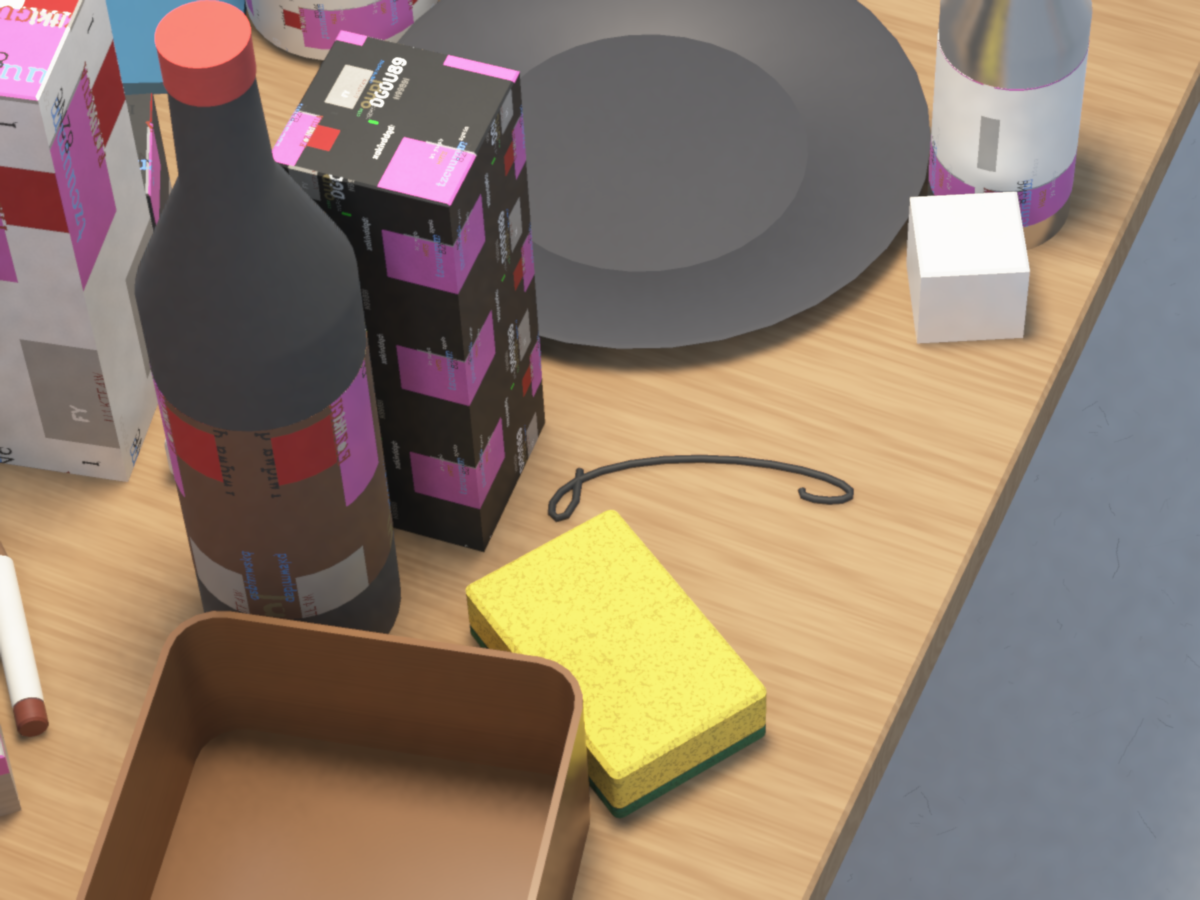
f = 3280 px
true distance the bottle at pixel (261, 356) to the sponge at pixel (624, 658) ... 0.20 metres
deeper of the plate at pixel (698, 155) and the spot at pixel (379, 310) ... the plate at pixel (698, 155)
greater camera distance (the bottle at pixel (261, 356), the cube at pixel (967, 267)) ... the cube
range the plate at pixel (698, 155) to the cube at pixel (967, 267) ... 0.15 metres
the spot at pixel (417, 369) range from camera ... 1.20 metres
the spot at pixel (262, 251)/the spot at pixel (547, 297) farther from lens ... the spot at pixel (547, 297)
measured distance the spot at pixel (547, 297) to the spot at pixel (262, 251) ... 0.28 metres
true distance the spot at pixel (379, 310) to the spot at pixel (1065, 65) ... 0.30 metres
